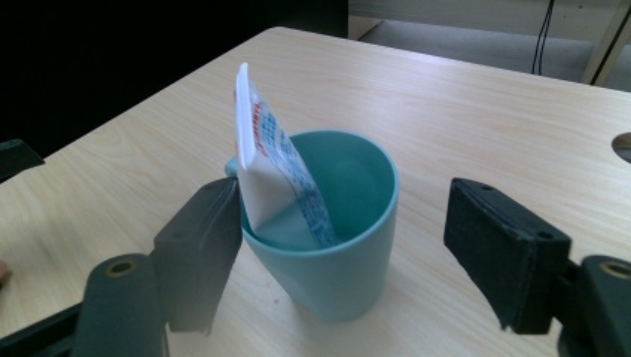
Question: How far is the point at (x=597, y=177) from where the picture was taken? Use centimeters.
Answer: 25.9

Question: How do the point at (x=512, y=94) and the point at (x=231, y=342) compare, which is closer to the camera?
Answer: point at (x=231, y=342)

Question: Guess how far the point at (x=359, y=67) is from the lens. Use centimeters.
Answer: 44.6

Question: Distance of the point at (x=597, y=177) relative to the point at (x=201, y=125)? Use centimeters.
Answer: 40.9

Question: Estimate, in the real 3D scene, the distance from the point at (x=359, y=198) to the point at (x=359, y=67). Use centimeters.
Answer: 28.4

Question: quick check: the point at (x=359, y=198) or the point at (x=201, y=125) closer to cam?
Answer: point at (x=359, y=198)

Question: How far are the point at (x=512, y=94) and the point at (x=231, y=342) from each other? Use centimeters.
Answer: 36.5

